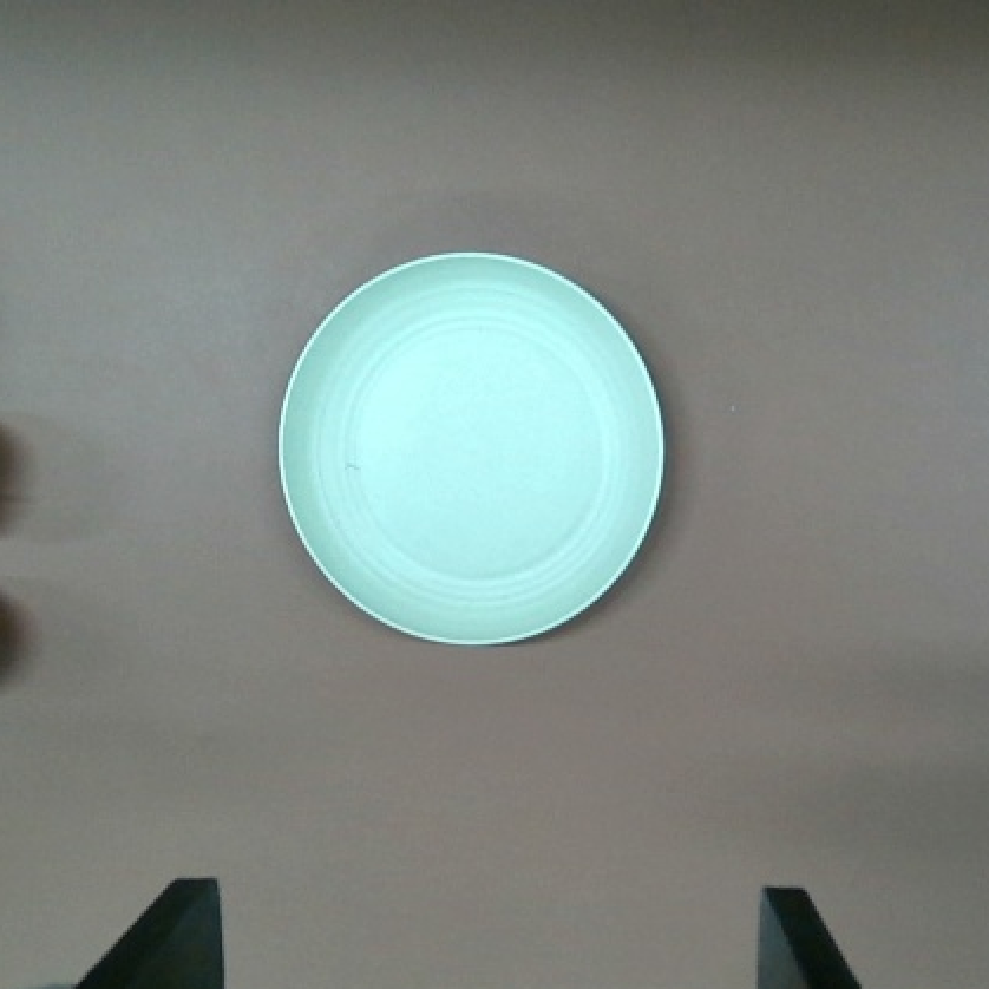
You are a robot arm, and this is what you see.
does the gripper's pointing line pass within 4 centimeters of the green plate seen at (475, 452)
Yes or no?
No
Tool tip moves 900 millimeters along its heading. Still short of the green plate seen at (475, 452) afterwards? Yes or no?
No
